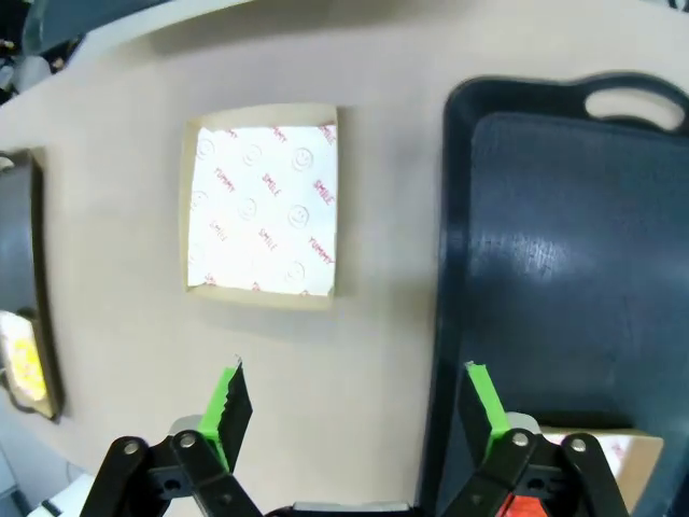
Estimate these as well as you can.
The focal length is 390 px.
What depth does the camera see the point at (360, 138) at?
27.2 centimeters.
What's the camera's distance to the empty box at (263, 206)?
29.7 centimeters.
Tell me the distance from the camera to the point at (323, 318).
30.1 centimeters.
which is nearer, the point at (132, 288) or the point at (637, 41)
The point at (637, 41).
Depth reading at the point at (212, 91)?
29.9 centimeters.
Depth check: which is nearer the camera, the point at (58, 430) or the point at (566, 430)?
The point at (566, 430).
